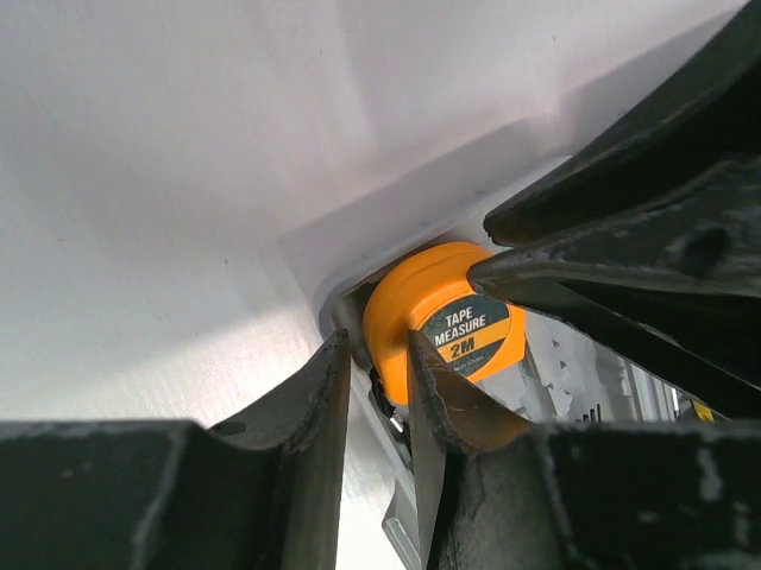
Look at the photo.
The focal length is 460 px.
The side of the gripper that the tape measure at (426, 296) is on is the right.
